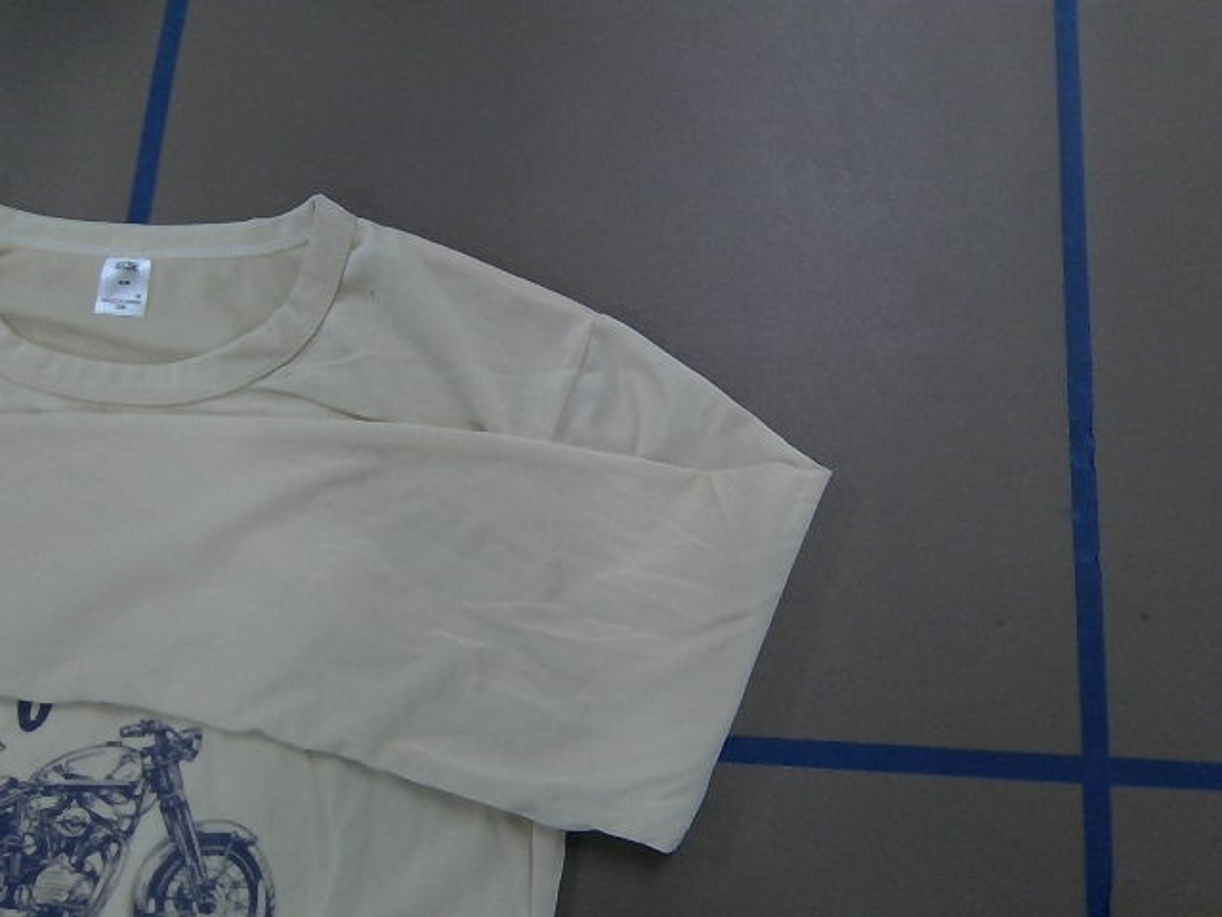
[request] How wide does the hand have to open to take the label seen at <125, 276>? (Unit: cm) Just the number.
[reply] 2.2
